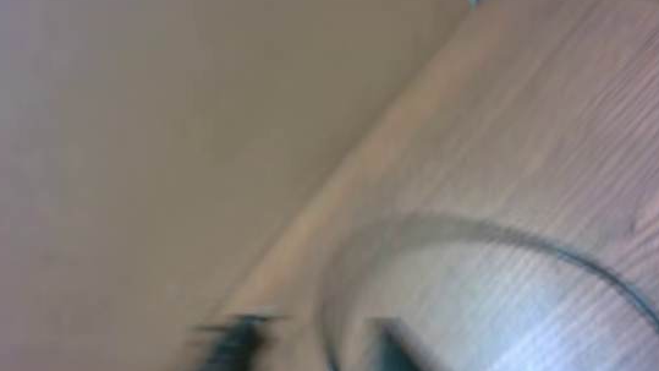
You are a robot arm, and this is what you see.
[request] Based on this photo, what's the distance between pixel 336,69 and pixel 641,360 (mm)?
[reply] 482
[request] Which of the two, pixel 229,352 or pixel 641,360, is further from the camera?
[reply] pixel 641,360
[request] What's the camera's distance to pixel 423,292 (mm)?
[reply] 513
[request] Check if pixel 336,69 is closer to camera than pixel 611,217. Reply YES or NO.
[reply] NO.
[request] Can you see whether pixel 390,327 or pixel 600,325 is farther from the camera?
[reply] pixel 390,327
[request] Give me the direct distance from pixel 600,325 to pixel 611,217. Give it in mm.
[reply] 114
[request] Could you work out the distance between pixel 229,352 and pixel 423,292 (mm)?
[reply] 475
